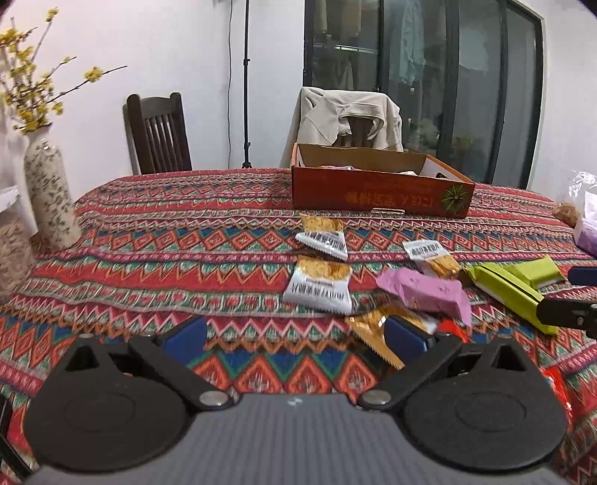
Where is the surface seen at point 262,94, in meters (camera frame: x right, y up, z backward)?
(-0.217, 0.995, -1.592)

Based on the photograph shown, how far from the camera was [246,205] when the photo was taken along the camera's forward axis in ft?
1.49

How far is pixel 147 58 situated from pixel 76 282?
0.82 m

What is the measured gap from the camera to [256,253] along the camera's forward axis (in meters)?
0.33

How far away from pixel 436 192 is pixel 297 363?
0.37 m

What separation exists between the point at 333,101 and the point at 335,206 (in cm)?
93.5

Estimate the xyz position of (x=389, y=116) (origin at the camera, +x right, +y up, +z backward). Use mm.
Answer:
(438, 627, -1161)

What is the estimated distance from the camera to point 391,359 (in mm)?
185

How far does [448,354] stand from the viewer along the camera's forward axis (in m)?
0.08

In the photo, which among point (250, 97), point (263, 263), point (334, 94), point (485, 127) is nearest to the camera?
point (263, 263)

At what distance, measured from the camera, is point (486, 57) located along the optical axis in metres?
1.51

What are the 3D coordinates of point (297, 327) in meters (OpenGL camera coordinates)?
(0.001, -0.067, -0.231)

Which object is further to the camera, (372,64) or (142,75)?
(372,64)

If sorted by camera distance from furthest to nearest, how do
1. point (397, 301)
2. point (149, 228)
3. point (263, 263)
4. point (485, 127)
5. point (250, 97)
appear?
point (485, 127) > point (250, 97) > point (149, 228) > point (263, 263) > point (397, 301)

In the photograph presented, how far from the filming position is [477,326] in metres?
0.22

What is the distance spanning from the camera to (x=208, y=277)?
0.29 m

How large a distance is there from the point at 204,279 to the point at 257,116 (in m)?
1.64

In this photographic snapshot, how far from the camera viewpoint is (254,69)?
1.49 m

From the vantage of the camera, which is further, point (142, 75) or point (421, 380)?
point (142, 75)

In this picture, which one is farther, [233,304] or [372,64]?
[372,64]

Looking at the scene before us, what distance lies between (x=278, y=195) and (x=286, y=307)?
28.8 centimetres

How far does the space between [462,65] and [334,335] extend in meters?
2.45

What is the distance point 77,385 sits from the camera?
0.05 metres
